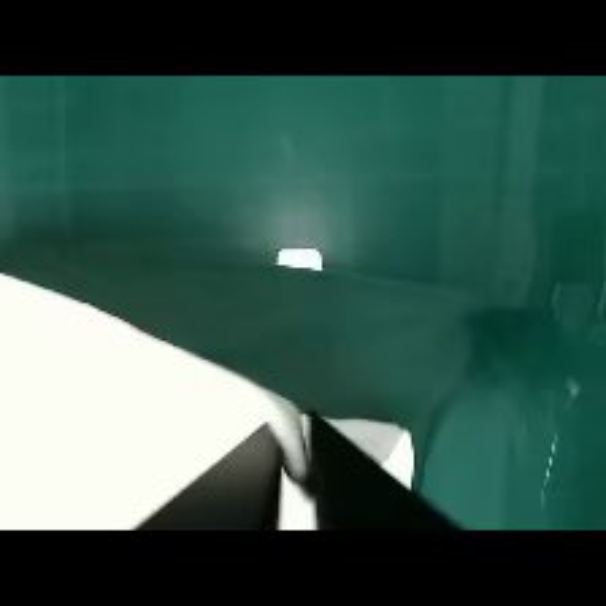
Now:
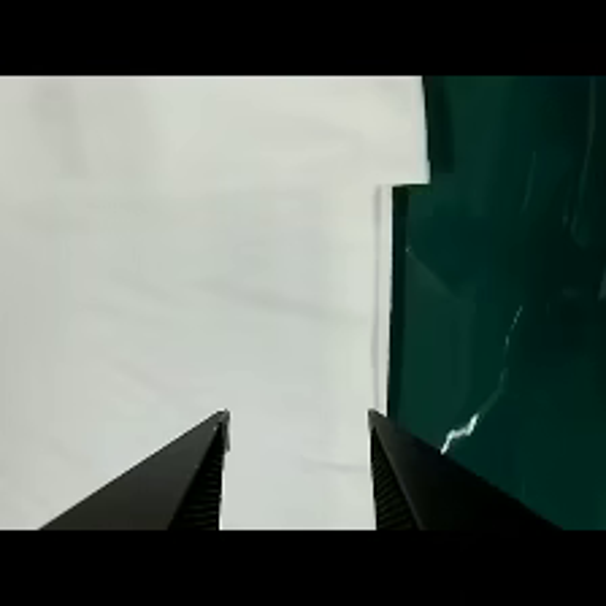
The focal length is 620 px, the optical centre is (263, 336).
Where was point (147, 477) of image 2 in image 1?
on the gripper
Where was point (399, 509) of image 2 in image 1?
on the gripper
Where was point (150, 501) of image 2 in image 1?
on the gripper
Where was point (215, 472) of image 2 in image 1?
on the gripper
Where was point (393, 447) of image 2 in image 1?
on the gripper
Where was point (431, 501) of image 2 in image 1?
on the gripper
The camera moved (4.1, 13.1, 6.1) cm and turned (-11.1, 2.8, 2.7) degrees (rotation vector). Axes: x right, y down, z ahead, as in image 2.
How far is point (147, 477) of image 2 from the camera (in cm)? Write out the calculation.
Match in image 1: it moves with the camera, so can't triangulate
Depth by eye ≈ 12.6 cm
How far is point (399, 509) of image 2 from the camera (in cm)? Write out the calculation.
Match in image 1: it moves with the camera, so can't triangulate
Depth by eye ≈ 13.6 cm
